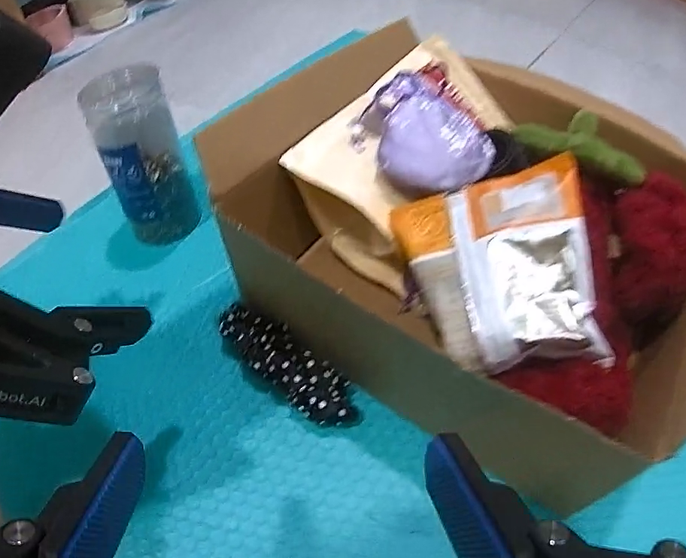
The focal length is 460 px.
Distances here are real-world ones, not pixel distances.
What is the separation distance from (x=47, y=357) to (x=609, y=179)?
0.982ft

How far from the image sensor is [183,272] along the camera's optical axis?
324 mm

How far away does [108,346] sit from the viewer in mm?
163

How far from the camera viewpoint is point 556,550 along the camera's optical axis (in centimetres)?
7.0

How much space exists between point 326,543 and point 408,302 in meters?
0.148

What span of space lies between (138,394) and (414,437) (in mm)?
166

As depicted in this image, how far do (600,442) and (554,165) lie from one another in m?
0.131

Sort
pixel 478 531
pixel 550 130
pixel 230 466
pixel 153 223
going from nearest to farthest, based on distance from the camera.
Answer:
pixel 478 531 < pixel 230 466 < pixel 550 130 < pixel 153 223

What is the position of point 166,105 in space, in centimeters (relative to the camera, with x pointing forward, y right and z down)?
(28.5, -11.6, -12.1)

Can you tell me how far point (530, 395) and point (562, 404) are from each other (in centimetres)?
1.7

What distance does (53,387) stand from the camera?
121 mm

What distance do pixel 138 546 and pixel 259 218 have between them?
0.650ft

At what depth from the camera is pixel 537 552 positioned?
7.2 cm

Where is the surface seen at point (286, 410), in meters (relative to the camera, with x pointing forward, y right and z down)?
(0.252, -0.031, 0.074)

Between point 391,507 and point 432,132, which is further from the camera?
point 432,132

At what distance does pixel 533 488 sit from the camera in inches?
8.04

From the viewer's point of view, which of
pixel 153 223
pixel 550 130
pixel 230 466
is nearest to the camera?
pixel 230 466

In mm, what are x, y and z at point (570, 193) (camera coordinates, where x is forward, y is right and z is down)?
(203, 110, -42)

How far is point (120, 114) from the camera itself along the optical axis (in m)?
0.259

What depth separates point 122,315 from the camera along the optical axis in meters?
0.174

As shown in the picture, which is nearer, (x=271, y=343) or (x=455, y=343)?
(x=455, y=343)

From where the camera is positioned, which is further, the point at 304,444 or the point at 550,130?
the point at 550,130

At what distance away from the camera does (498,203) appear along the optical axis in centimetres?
21.9
